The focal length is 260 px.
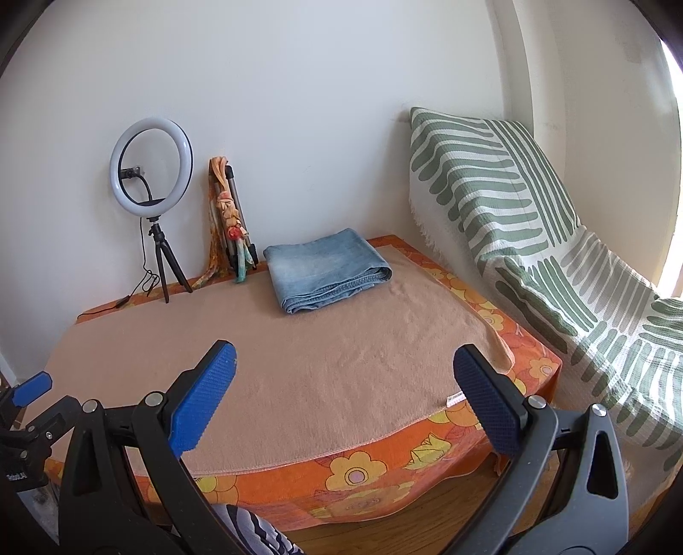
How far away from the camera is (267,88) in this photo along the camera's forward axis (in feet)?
1.821

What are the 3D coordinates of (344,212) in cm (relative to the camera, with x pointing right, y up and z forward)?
(0.3, 16.8, 78.0)

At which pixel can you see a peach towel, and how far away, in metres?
[277, 363], 0.389 metres

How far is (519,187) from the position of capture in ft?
2.098

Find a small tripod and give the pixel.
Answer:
[151, 205]

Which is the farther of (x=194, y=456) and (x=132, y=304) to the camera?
(x=132, y=304)

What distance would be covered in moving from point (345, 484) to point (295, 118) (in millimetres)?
768

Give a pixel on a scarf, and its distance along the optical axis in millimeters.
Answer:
[230,218], 579 millimeters

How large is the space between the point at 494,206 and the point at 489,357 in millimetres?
401

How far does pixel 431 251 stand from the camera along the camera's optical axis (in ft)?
2.291

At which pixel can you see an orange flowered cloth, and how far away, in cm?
[362,469], 23.1 cm

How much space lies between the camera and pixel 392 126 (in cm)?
70.5

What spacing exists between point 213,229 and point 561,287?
967 millimetres

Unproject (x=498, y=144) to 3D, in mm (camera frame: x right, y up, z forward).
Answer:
(500, 400, 671)

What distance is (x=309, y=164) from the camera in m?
0.686

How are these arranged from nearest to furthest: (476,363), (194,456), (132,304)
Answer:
(476,363) < (194,456) < (132,304)

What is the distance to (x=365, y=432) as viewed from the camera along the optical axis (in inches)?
10.84

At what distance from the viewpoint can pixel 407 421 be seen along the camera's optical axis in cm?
28.3

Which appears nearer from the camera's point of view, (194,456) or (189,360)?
(194,456)

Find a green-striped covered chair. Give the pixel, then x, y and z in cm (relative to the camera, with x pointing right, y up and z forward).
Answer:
[533, 235], at (54.7, 9.3, 60.9)

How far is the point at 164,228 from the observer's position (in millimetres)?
614

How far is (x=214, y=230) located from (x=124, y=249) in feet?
1.074
